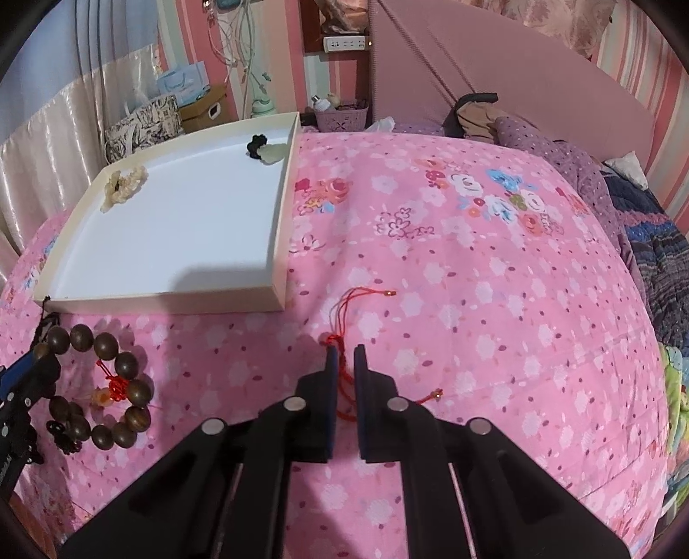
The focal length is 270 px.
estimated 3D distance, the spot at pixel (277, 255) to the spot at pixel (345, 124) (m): 0.879
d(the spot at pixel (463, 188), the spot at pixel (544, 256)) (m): 0.099
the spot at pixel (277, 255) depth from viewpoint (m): 0.161
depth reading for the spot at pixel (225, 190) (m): 0.245
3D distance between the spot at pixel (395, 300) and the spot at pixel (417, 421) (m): 0.111
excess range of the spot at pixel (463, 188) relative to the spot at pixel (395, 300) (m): 0.055
